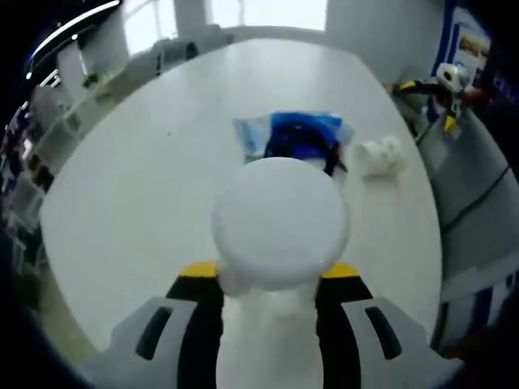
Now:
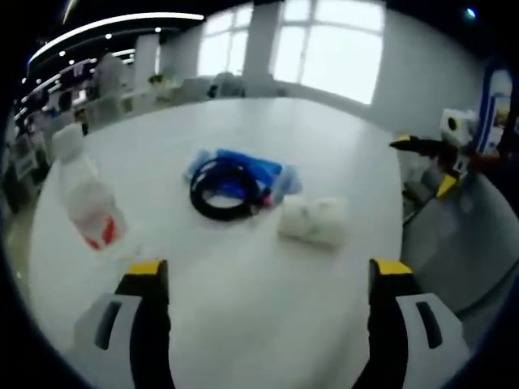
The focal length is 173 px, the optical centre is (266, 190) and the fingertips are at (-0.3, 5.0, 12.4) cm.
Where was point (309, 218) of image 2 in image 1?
[387, 158]
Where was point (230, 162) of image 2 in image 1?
[291, 125]
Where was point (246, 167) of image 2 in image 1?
[308, 126]
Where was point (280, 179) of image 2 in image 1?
[341, 129]
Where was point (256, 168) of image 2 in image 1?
[316, 124]
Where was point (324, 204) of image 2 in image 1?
[390, 144]
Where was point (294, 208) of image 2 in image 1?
[377, 154]
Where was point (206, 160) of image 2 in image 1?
[255, 129]
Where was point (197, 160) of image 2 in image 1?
[243, 133]
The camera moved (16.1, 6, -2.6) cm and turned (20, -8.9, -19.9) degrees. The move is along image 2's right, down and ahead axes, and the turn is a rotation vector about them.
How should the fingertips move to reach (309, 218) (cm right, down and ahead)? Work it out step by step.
Match in image 1: (387, 158)
Lens distortion: too large to triangulate
Depth: about 20.5 cm
Right of the camera: about 5.3 cm
Down from the camera: about 3.4 cm
Offset = (right, down, depth) - fingertips = (5.3, 3.4, 20.5) - (-0.3, 5.0, 12.4) = (5.6, -1.6, 8.1) cm
Between the fingers? no
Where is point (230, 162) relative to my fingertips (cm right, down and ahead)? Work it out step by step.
Match in image 1: (291, 125)
Lens distortion: small
Without the rotation = (291, 125) rotated by (-20, 8.9, 19.9) degrees = (327, 202)
Shift in x = 327 - 230 = 97 px
Pixels from centre = 327 - 266 = 61 px
Depth = (focal length * move right - pixels from centre * move ahead) / shift = (173 * 16.1 - 61 * (-2.6)) / 97 = (2785.3 - (-158.6)) / 97 = 2943.9 / 97 = 30.3 cm
Right of the camera: about -6.4 cm
Down from the camera: about -5.1 cm
Offset = (right, down, depth) - fingertips = (-6.4, -5.1, 30.3) - (-0.3, 5.0, 12.4) = (-6.1, -10.1, 17.9) cm
Between the fingers? no
